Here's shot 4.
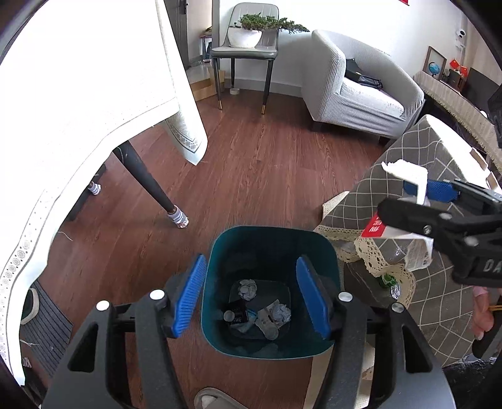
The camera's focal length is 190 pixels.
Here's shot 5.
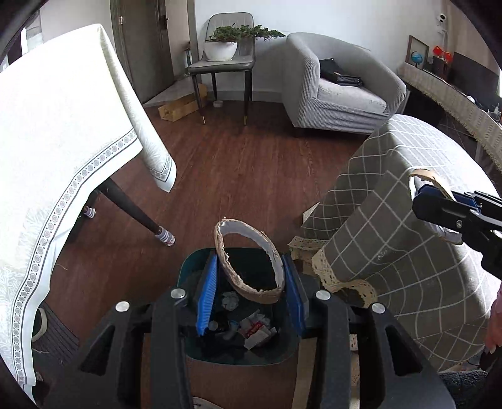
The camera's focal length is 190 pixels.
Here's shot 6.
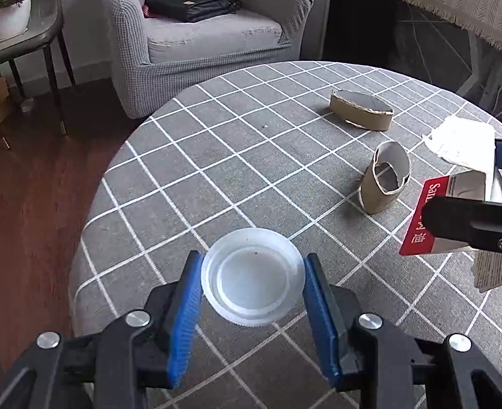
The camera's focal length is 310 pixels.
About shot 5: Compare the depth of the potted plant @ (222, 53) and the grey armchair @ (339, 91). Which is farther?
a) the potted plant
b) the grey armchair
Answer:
a
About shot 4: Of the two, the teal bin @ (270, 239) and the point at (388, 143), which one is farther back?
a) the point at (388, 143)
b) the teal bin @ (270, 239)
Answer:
a
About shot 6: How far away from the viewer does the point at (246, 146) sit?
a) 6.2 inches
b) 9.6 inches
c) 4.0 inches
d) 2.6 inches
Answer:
b
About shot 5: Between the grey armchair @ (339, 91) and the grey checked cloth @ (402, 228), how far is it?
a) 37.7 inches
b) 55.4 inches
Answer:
a
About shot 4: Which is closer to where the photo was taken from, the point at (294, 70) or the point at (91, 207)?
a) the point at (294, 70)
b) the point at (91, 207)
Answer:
b
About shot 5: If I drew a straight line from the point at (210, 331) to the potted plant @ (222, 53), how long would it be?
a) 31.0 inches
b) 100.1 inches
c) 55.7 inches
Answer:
c
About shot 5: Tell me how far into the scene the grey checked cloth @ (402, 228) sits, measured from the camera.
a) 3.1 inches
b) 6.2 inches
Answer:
b
